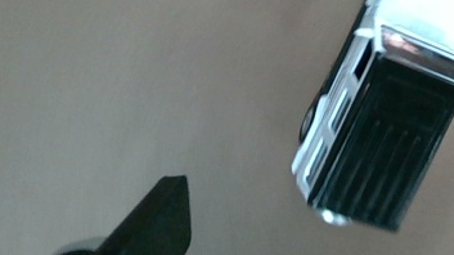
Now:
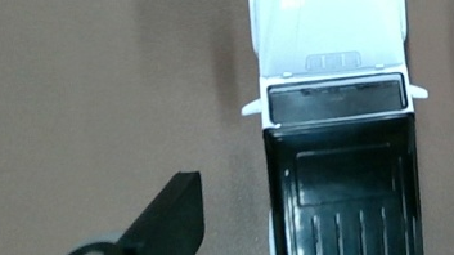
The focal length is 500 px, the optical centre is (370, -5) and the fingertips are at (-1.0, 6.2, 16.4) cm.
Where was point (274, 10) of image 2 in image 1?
out of view
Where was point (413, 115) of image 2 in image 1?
out of view
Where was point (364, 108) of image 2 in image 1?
[436, 69]
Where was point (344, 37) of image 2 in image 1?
[440, 19]
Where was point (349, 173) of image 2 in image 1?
[412, 104]
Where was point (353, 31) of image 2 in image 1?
[447, 17]
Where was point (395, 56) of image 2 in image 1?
out of view
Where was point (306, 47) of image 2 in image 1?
[415, 12]
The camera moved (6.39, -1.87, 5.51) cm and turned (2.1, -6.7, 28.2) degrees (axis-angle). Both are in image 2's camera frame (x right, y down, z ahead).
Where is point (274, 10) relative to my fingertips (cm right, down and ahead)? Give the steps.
Same point in image 1: out of view, so can't triangulate
Estimated depth ≈ 15.5 cm
Right of the camera = (x - centre x) * depth / focal length = (274 - 370) * 15.5 / 500 = -3.0 cm
Down from the camera = (y - centre y) * depth / focal length = (10 - (-5)) * 15.5 / 500 = 0.5 cm
Offset = (right, down, depth) - fingertips = (-3.0, 0.5, 15.5) - (-1.0, 6.2, 16.4) = (-2.0, -5.7, -0.9) cm
Is that point where the fingertips would close? no
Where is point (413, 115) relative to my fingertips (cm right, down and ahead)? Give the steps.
Same point in image 1: out of view, so can't triangulate
Estimated depth ≈ 14.6 cm
Right of the camera = (x - centre x) * depth / focal length = (413 - 370) * 14.6 / 500 = 1.3 cm
Down from the camera = (y - centre y) * depth / focal length = (115 - (-5)) * 14.6 / 500 = 3.5 cm
Offset = (right, down, depth) - fingertips = (1.3, 3.5, 14.6) - (-1.0, 6.2, 16.4) = (2.3, -2.7, -1.8) cm
Is that point where the fingertips would close? no
